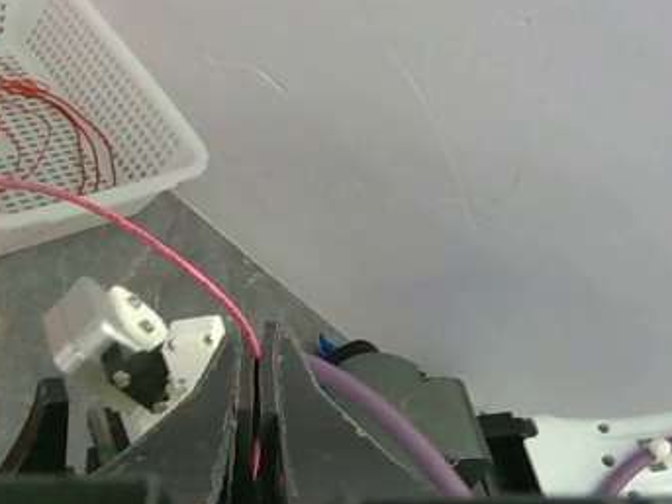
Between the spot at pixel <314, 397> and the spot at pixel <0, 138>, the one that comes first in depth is the spot at pixel <314, 397>.
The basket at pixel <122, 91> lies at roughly 79.8 cm from the camera.
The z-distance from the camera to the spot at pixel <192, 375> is 26.2 cm.
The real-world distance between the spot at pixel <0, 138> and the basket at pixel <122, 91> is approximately 13.4 cm.
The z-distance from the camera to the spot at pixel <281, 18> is 75.1 cm.
